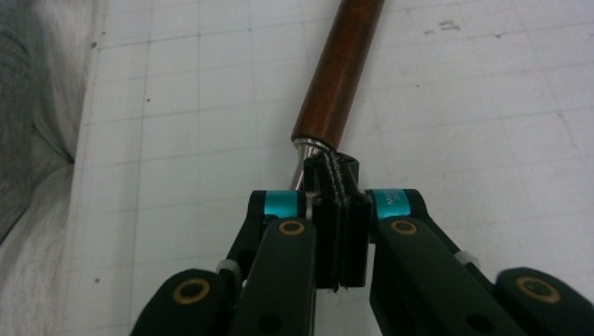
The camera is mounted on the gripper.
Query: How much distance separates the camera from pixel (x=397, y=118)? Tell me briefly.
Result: Looks like 12.1 cm.
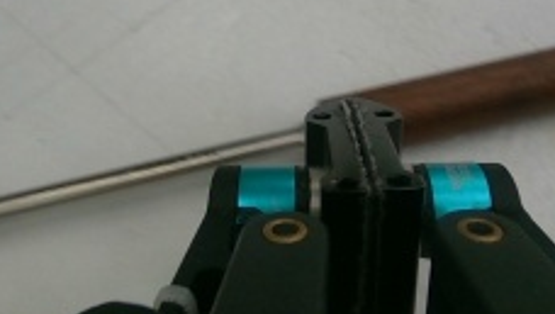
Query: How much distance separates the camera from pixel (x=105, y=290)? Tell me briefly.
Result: Looks like 13.1 cm.
